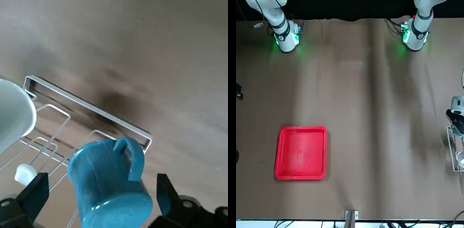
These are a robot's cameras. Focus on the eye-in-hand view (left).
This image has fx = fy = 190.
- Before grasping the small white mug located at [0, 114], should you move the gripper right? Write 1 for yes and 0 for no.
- 0
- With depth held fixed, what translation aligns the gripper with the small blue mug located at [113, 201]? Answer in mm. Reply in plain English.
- Go 9 millimeters right and 15 millimeters down.
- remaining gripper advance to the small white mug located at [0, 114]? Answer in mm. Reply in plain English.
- About 22 millimeters along the axis.
